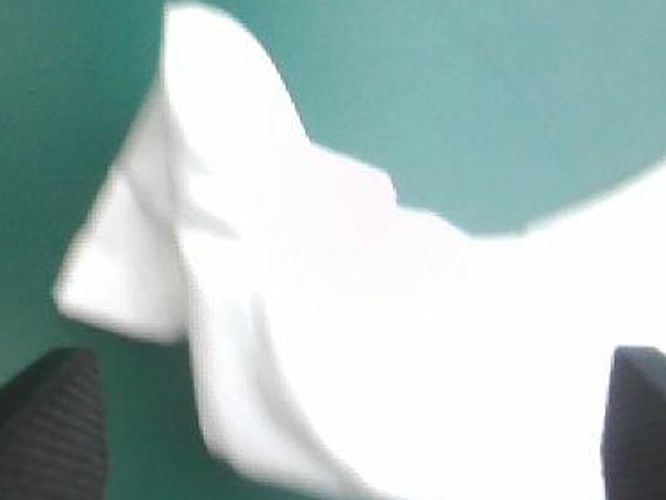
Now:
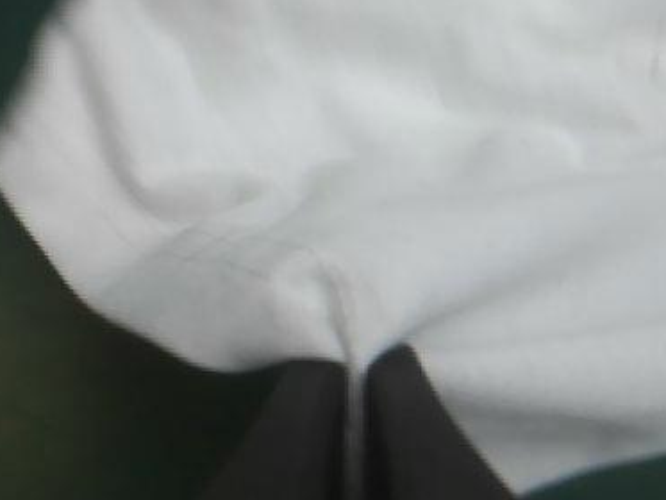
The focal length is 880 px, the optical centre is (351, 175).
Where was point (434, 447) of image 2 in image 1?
on the gripper
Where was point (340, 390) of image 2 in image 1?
on the gripper
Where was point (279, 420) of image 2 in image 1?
on the gripper
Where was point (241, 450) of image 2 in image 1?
on the gripper
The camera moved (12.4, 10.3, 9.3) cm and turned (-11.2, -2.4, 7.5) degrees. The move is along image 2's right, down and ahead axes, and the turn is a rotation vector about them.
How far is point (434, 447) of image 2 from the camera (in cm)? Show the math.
Match in image 1: it moves with the camera, so can't triangulate
Estimated depth ≈ 8.8 cm
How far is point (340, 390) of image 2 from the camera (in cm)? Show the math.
Match in image 1: it moves with the camera, so can't triangulate
Estimated depth ≈ 10.1 cm
